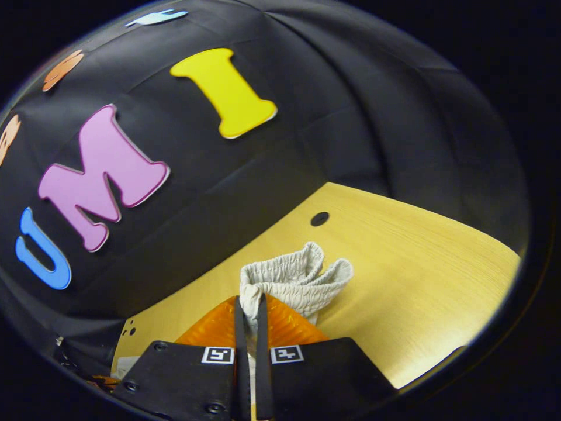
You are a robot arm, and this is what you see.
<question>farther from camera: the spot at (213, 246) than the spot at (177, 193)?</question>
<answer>yep</answer>
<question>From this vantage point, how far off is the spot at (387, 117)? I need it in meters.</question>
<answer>0.450</answer>
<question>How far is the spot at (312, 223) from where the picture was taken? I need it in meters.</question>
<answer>0.464</answer>
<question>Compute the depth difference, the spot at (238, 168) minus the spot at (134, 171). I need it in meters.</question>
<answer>0.142</answer>
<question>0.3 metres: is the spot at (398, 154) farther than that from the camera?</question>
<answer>yep</answer>
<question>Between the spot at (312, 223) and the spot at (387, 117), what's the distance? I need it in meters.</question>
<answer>0.448</answer>
